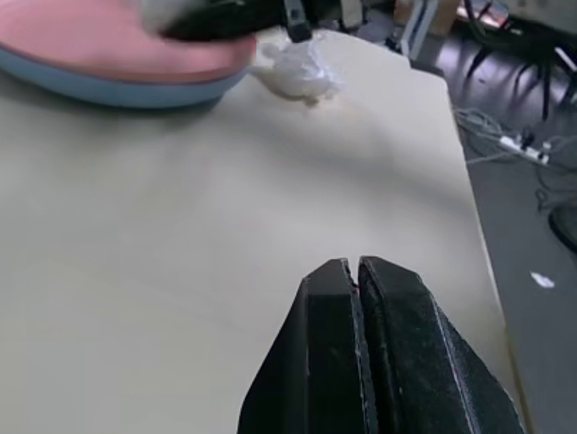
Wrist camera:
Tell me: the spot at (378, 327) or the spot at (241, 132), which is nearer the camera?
the spot at (378, 327)
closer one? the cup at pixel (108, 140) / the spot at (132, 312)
no cup in this image
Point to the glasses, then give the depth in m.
not found
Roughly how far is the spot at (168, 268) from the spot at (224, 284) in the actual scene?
roughly 0.025 meters
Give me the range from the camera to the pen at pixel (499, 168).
not found
